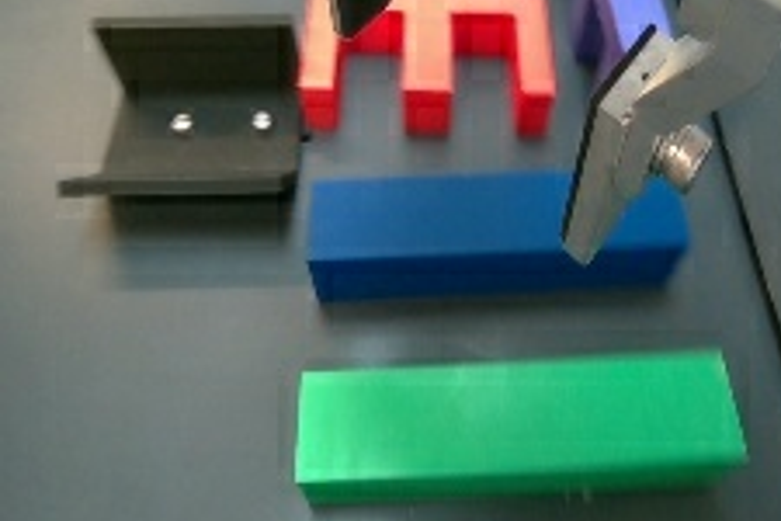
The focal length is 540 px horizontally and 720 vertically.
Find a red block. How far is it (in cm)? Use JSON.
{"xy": [428, 22], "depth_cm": 35.0}
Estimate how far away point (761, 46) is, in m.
0.090
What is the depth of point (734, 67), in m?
0.094
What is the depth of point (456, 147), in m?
0.349
